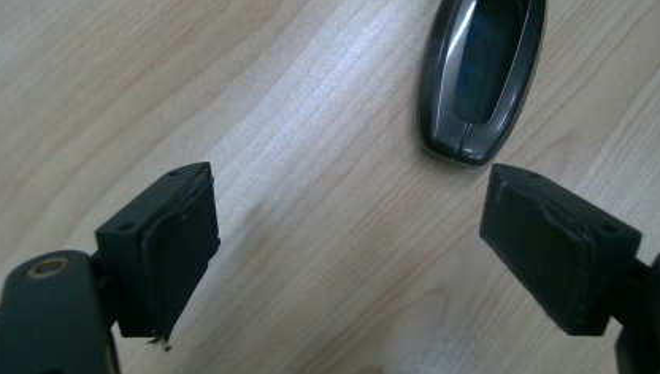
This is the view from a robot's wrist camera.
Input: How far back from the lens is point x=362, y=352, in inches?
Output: about 4.9 in
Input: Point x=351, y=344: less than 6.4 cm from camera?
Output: no
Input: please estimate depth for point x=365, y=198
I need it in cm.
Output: about 13.4 cm
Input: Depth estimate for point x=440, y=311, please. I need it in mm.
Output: about 129 mm
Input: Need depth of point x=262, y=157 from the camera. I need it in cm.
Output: about 13.4 cm
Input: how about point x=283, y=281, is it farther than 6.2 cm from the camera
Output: yes
